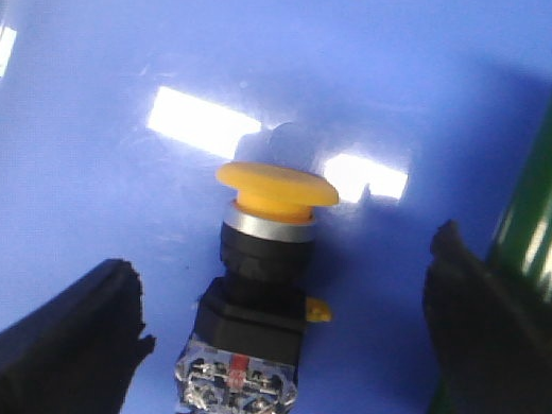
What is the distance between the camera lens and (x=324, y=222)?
179mm

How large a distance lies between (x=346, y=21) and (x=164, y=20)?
62 millimetres

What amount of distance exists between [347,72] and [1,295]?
0.462 ft

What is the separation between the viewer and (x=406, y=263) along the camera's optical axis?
0.179 m

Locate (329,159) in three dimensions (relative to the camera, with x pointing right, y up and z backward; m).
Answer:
(0.018, 0.016, -0.176)

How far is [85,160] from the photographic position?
17.8 centimetres

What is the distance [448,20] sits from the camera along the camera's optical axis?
6.71 inches

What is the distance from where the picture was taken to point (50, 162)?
0.179m

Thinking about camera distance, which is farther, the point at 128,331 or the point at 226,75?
the point at 226,75

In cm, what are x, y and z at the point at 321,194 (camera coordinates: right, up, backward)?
(1.3, 0.4, -14.9)

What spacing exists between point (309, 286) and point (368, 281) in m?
0.020

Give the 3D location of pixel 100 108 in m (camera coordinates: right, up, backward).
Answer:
(-0.060, 0.033, -0.176)

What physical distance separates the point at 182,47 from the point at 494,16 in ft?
0.344

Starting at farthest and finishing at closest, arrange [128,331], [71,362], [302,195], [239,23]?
1. [239,23]
2. [302,195]
3. [128,331]
4. [71,362]

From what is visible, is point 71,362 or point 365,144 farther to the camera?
point 365,144

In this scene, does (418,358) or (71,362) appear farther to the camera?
(418,358)

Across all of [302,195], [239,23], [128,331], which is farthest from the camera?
[239,23]

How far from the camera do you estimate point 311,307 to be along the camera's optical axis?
0.553 feet

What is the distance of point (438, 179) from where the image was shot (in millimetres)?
175

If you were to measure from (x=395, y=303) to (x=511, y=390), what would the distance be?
0.305 ft

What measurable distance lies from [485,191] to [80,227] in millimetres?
138

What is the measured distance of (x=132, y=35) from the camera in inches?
6.83

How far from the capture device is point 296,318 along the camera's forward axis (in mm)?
154
